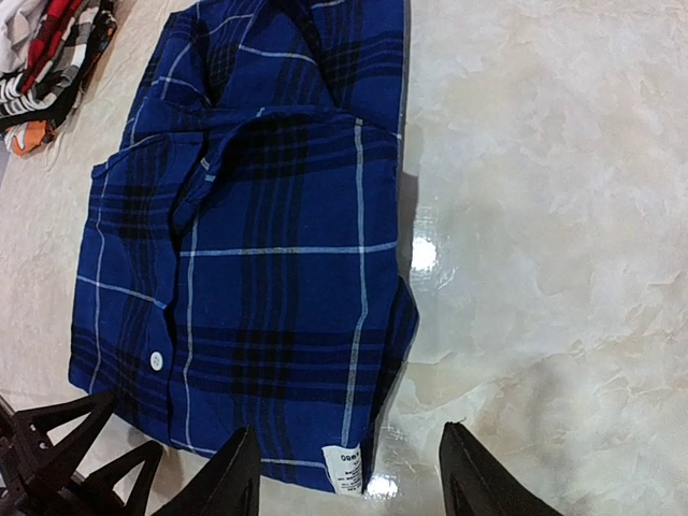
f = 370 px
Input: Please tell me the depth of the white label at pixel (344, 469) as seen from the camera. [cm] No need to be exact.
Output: ~17 centimeters.
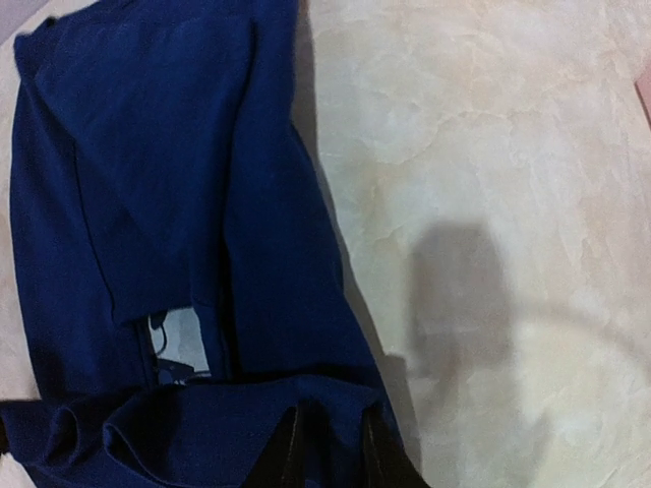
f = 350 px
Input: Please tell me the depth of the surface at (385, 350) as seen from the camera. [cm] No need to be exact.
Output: ~14 centimeters.
